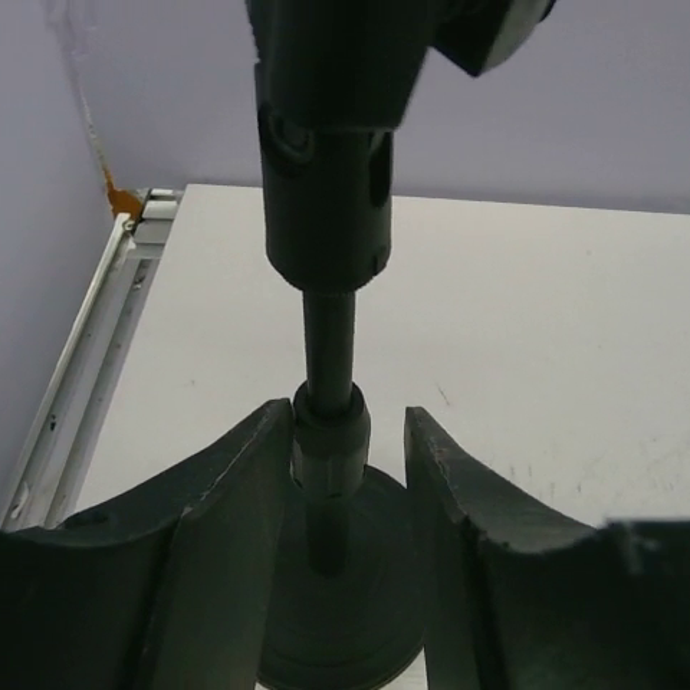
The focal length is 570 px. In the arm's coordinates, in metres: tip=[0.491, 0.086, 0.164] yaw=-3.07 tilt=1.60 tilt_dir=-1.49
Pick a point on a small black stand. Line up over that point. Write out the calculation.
Small black stand: at (329, 338)
Where the gripper would land: (344, 416)
Gap right in the picture ≈ -0.005 m
Gap up in the picture ≈ 0.004 m
Picture right, in the arm's axes = (cos(yaw), sin(yaw)) = (cos(-3.07), sin(-3.07)) = (-0.997, -0.072)
Picture up, in the arm's axes = (-sin(yaw), cos(yaw)) = (0.072, -0.997)
Move = gap right × picture right + gap up × picture up = -0.005 × (-0.997, -0.072) + 0.004 × (0.072, -0.997) = (0.005, -0.004) m
Target = tip + move = (0.491, 0.086) + (0.005, -0.004) = (0.496, 0.082) m
Distance to move = √(0.005² + (-0.004)²) = 0.006 m
Already lined up (within 0.02 m)? 0.006 < 0.02, so yes
